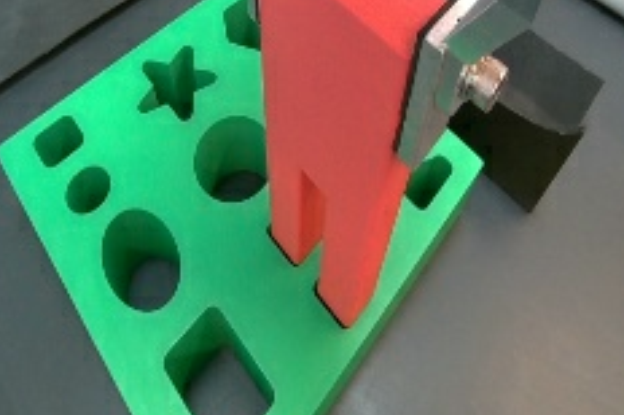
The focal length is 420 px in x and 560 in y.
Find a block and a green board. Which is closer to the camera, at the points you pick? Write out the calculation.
Block: pixel (342, 20), depth ≈ 12.1 cm
Green board: pixel (160, 157), depth ≈ 27.4 cm
Comparison: 12.1 < 27.4
Closer to the camera: block
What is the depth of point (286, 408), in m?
0.21
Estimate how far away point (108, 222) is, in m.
0.25
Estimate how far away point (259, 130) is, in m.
0.30
